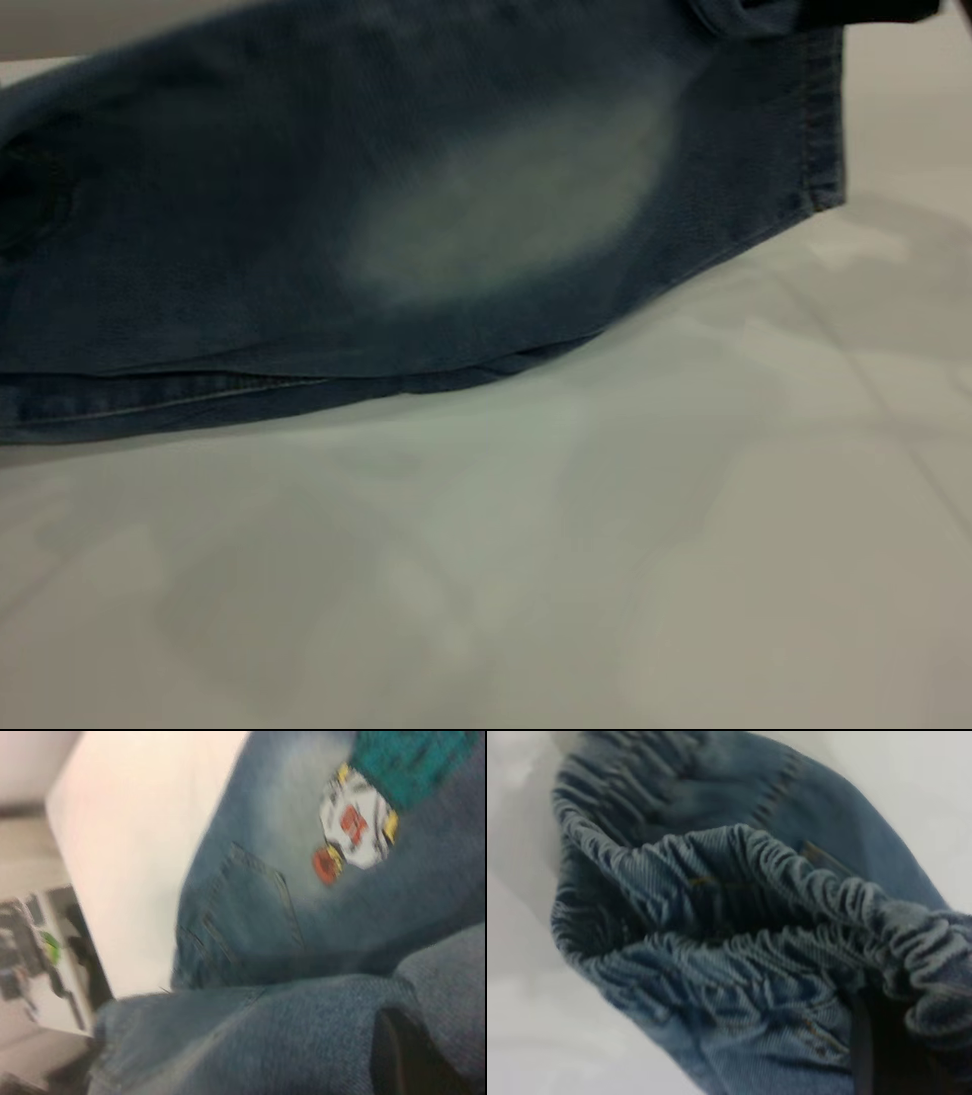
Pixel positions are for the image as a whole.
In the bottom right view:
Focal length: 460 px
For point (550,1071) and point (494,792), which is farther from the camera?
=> Point (550,1071).
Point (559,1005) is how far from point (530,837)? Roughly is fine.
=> Around 77mm.
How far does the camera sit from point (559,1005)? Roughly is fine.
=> Around 215mm.
